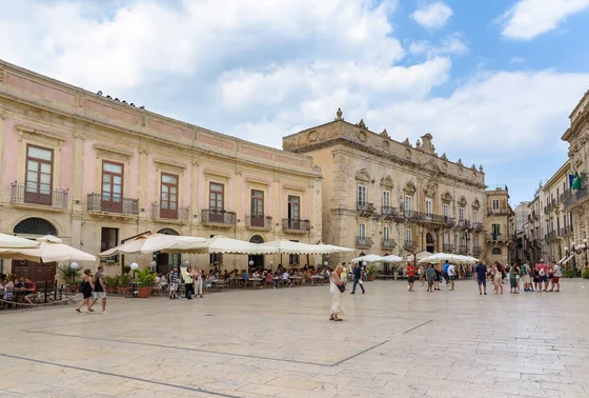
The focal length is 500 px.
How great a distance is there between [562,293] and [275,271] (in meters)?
15.2

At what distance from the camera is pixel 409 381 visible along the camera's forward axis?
5410mm

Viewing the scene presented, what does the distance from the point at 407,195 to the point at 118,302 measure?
98.3 ft

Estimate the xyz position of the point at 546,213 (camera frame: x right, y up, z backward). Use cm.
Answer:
(2809, -159, -5512)

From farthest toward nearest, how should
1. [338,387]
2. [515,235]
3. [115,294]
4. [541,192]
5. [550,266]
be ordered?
[515,235] → [541,192] → [550,266] → [115,294] → [338,387]

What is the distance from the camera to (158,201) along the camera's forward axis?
24121 millimetres

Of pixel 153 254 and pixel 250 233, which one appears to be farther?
pixel 250 233

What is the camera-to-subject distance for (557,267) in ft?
67.2

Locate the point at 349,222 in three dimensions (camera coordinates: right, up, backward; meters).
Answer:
(3.95, -1.70, -35.46)

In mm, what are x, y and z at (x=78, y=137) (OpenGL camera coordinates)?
(-9149, 2603, -21091)

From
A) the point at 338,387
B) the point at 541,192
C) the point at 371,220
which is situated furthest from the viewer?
the point at 541,192

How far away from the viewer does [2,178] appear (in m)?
18.7

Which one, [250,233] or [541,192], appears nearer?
[250,233]

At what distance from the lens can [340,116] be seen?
116 ft

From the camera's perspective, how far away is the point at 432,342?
7870 millimetres

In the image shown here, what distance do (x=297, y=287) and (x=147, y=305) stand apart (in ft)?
35.7

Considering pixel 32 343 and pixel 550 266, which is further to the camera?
pixel 550 266

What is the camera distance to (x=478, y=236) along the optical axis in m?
52.0

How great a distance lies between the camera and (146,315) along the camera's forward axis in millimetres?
12537

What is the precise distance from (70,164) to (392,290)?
1515cm

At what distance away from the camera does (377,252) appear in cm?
3770

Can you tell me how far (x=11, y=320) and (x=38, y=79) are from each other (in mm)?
11824

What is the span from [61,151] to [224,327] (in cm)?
1426
